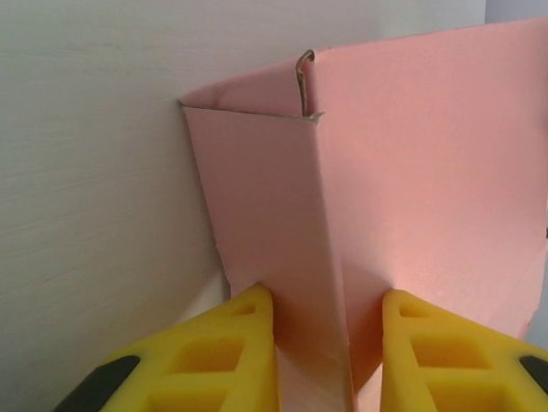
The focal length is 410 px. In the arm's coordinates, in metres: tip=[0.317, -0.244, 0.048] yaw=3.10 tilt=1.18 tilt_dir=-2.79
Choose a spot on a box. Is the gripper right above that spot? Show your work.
Box: pixel (430, 174)
Where the gripper would land: (217, 292)
Offset right in the picture ~ 0.019 m
Offset up in the picture ~ 0.031 m
Picture right, in the arm's axes = (cos(yaw), sin(yaw)) = (cos(3.10), sin(3.10)) = (-0.999, 0.042)
Picture up, in the arm's axes = (-sin(yaw), cos(yaw)) = (-0.042, -0.999)
Move = offset right * picture right + offset up * picture up = 0.019 * (-0.999, 0.042) + 0.031 * (-0.042, -0.999) = (-0.020, -0.030) m
New position = tip + move = (0.317, -0.244) + (-0.020, -0.030) = (0.297, -0.274) m
Distance to move = sqrt((-0.020)**2 + (-0.030)**2) = 0.036 m
Lined up (within 0.02 m)? 0.036 >= 0.02, so no
